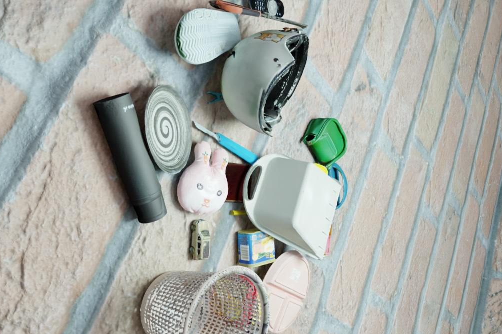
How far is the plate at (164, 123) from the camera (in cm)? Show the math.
Opposite edges: (168, 84), (168, 173)
True size across the line of sight ≈ 17.7 cm
Size in pixels = 173 − 84 = 89 px
Focal length ≈ 460 px
Depth = focal length × true size ÷ size in pixels = 460 × 17.7 ÷ 89 = 91.5 cm
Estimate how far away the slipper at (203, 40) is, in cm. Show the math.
Opposite edges: (174, 36), (240, 36)
True size across the line of sight ≈ 14.2 cm
Size in pixels = 240 − 174 = 66 px
Depth = focal length × true size ÷ size in pixels = 460 × 14.2 ÷ 66 = 99.0 cm
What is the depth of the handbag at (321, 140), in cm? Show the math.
Opposite edges: (312, 119), (339, 159)
True size across the line of sight ≈ 13.8 cm
Size in pixels = √((339 − 312)² + (159 − 119)²) = 48 px
Depth = focal length × true size ÷ size in pixels = 460 × 13.8 ÷ 48 = 132.2 cm
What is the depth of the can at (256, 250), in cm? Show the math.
Opposite edges: (256, 228), (256, 266)
True size across the line of sight ≈ 9.4 cm
Size in pixels = 266 − 228 = 38 px
Depth = focal length × true size ÷ size in pixels = 460 × 9.4 ÷ 38 = 113.8 cm
